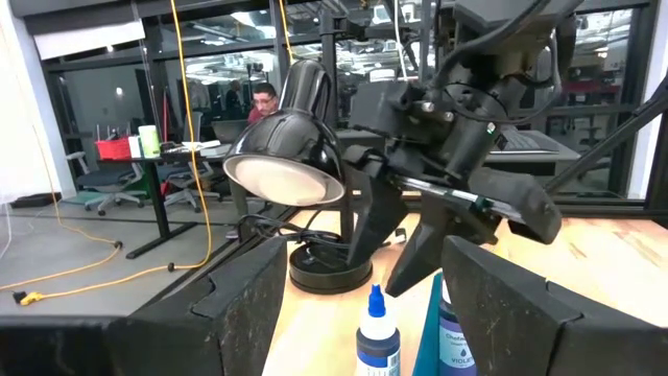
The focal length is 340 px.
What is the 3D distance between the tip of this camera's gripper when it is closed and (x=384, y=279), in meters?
0.412

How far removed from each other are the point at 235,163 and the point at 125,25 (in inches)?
167.51

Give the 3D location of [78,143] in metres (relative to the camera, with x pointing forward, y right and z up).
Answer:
(3.909, -3.019, 0.559)

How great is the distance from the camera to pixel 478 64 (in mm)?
232

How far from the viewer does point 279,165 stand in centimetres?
32.5

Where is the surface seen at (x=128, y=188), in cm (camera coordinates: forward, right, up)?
(390.6, -242.2, 3.4)

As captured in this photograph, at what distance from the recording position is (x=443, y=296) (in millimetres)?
293

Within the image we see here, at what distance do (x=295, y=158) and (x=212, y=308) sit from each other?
0.264m

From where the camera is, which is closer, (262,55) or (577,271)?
(577,271)

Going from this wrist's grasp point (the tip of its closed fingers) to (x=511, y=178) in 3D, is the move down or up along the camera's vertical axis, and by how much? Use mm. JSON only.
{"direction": "up", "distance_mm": 27}

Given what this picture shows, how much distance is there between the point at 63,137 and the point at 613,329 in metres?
5.058

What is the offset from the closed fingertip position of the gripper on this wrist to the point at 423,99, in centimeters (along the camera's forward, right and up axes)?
(10.8, 4.5, 7.8)

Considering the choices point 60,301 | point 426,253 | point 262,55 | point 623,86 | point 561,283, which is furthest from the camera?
point 262,55

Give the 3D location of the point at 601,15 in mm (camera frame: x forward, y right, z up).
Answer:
(2591, 2052, 1366)

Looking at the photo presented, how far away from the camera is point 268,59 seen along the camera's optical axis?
3631mm

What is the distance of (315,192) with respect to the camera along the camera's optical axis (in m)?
0.352

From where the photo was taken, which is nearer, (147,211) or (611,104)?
(611,104)

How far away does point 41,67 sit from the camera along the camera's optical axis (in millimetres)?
3707

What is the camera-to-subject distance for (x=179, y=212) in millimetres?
3575

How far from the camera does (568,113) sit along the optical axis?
2791 mm

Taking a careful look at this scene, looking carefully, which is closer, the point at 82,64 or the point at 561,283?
the point at 561,283

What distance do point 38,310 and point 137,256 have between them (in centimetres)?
71.4

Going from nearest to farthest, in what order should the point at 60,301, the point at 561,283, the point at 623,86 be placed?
the point at 561,283
the point at 60,301
the point at 623,86

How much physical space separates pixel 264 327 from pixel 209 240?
9.746 feet

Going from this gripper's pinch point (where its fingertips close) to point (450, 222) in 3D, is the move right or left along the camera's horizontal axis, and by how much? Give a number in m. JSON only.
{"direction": "right", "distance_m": 0.066}

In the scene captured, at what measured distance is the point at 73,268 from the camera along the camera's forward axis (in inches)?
96.80

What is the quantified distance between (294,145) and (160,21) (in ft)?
13.572
